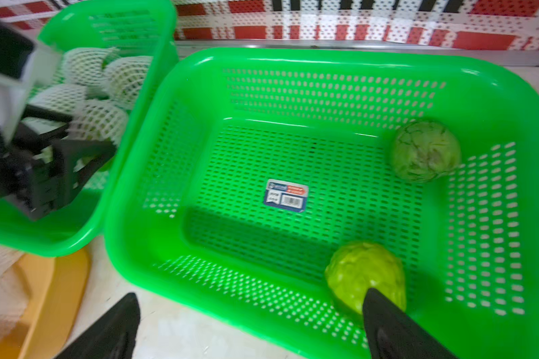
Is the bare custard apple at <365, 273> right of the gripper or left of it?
right
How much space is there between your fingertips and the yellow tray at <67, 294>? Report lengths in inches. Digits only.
12.7
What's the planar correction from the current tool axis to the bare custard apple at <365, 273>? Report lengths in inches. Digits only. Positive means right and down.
[4.0, 2.7]
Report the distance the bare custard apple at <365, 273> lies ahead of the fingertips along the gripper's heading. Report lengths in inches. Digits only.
3.2
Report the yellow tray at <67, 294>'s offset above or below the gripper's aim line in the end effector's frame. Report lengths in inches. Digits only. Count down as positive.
6.8
